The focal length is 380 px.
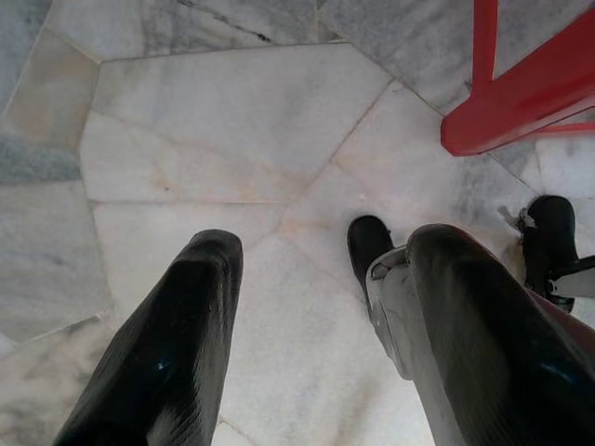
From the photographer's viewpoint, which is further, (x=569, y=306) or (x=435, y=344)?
(x=569, y=306)

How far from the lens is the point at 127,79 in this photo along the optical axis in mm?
637

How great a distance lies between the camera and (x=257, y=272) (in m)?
0.647

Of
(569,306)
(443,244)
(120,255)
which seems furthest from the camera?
(120,255)

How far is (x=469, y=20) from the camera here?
597 millimetres

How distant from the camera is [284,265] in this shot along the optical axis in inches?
25.36

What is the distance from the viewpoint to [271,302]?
0.649 metres

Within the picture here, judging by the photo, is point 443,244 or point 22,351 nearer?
point 443,244

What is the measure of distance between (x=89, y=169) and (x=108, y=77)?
6.31 inches

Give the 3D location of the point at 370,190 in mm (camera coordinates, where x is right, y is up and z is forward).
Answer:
(117, 55, 629)

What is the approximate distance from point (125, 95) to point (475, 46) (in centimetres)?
55.1

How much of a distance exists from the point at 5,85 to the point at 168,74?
29.2 centimetres

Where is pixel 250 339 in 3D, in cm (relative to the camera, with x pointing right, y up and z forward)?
(-8.6, -20.2, 65.4)

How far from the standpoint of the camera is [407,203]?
627 millimetres

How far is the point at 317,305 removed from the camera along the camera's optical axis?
0.645 metres

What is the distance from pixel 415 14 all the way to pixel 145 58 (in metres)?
0.451

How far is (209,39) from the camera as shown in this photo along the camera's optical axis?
0.625m

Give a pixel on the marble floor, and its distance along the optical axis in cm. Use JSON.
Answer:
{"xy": [204, 139], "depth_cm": 63.7}
